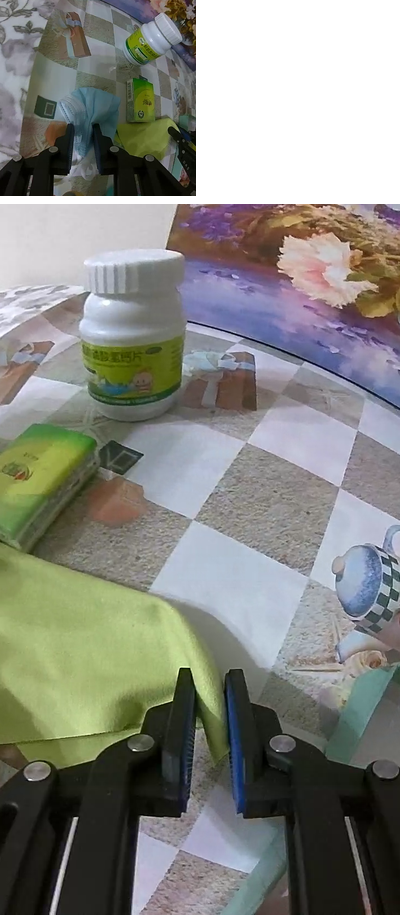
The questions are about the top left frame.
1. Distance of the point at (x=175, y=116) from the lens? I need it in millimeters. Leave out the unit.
258
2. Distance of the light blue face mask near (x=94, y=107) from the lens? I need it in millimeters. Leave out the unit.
127
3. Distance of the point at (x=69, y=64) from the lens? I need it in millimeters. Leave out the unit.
140
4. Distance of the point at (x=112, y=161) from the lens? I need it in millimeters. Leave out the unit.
71
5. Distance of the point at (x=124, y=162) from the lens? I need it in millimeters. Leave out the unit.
65
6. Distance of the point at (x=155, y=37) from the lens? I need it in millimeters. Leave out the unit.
139
